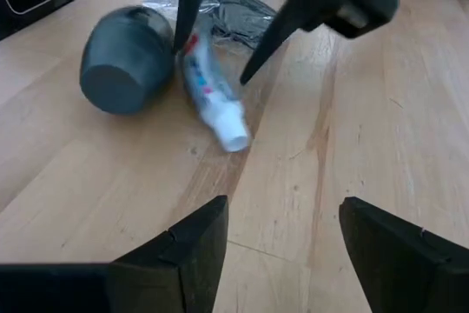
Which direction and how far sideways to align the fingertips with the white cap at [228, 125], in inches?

1.0 to the left

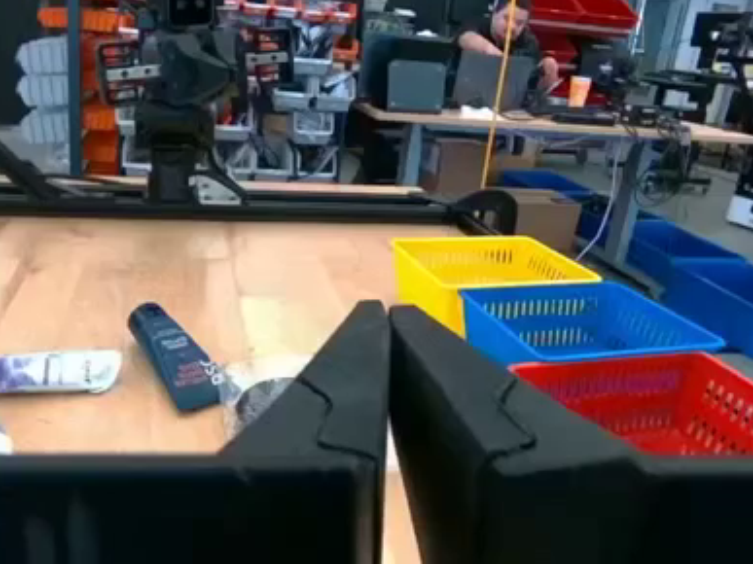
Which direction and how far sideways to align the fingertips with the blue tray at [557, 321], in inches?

7.1 to the right

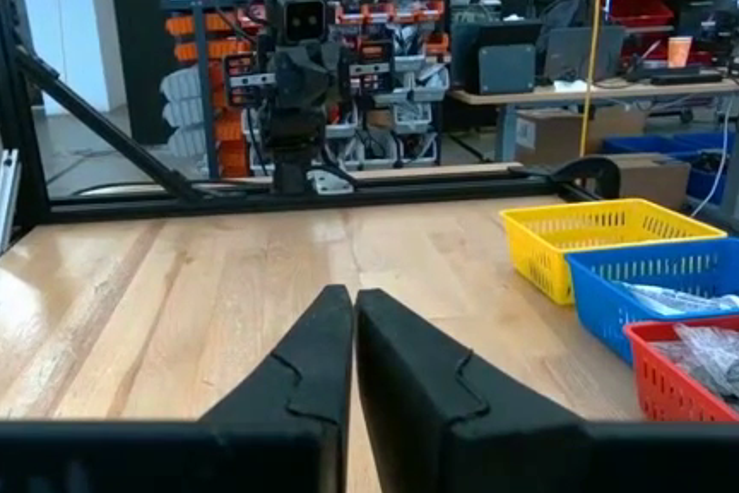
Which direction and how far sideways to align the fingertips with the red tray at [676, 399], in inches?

7.8 to the right

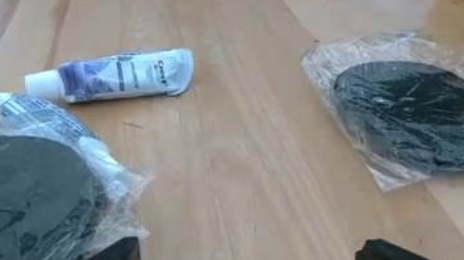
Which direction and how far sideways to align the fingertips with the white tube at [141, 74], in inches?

1.9 to the left

